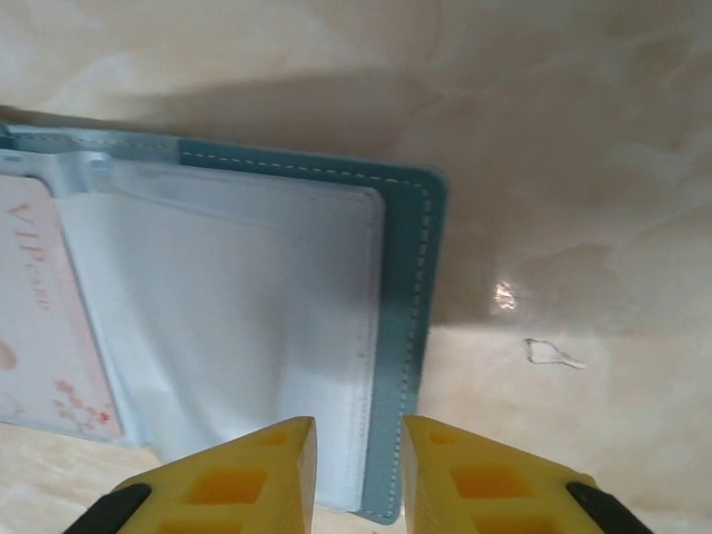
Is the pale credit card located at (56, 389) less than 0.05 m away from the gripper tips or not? No.
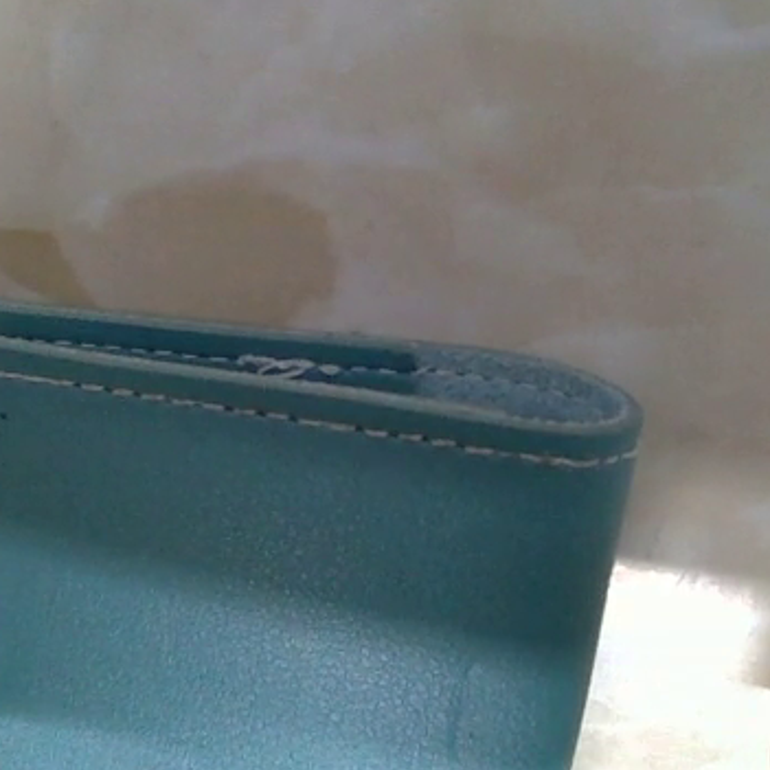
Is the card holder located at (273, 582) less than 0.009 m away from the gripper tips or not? No.
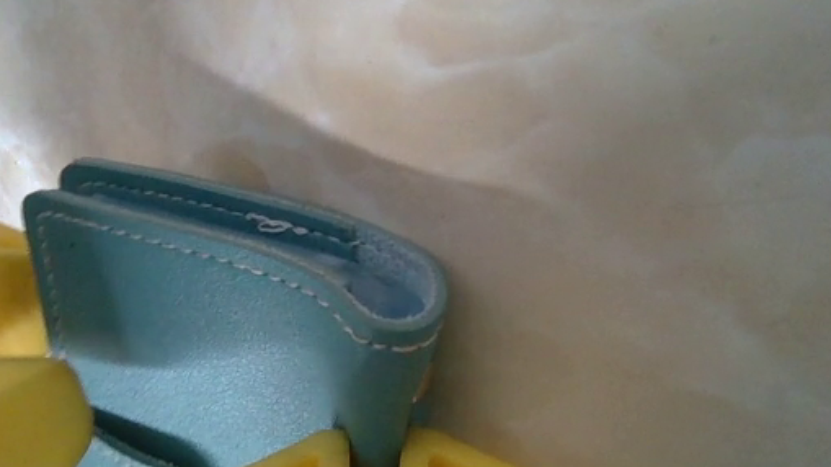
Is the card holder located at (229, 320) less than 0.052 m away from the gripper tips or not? Yes.
